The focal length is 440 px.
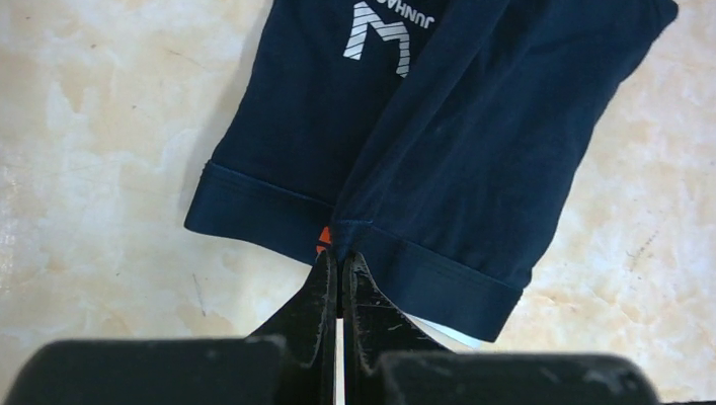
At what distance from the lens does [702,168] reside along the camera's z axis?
0.290 meters

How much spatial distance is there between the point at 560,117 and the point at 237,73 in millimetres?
161

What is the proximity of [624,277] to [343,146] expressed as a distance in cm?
19.7

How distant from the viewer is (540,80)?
225 millimetres

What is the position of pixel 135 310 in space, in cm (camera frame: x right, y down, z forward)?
(-9.6, 4.6, 18.3)

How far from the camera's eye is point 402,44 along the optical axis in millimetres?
208

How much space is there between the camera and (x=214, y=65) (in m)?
0.192

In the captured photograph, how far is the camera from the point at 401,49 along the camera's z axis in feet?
0.683

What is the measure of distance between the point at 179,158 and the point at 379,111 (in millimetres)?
92

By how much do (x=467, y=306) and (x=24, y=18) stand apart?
23.2cm

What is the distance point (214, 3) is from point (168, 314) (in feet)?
0.455

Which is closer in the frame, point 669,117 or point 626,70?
point 626,70

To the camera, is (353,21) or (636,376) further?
(353,21)

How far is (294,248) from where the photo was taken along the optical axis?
0.648 feet

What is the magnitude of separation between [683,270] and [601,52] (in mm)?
156

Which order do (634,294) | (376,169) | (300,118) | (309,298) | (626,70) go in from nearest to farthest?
(309,298), (376,169), (300,118), (626,70), (634,294)

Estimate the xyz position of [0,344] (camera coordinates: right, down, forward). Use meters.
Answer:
(-0.143, 0.057, 0.167)

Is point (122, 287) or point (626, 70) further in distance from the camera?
point (626, 70)

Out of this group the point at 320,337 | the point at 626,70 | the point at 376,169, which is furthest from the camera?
the point at 626,70

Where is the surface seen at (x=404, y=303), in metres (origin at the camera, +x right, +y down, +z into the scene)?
(0.022, 0.048, 0.210)

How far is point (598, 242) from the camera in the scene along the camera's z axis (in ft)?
0.864

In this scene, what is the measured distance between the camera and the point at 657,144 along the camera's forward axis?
277 millimetres

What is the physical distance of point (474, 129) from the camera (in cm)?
21.1
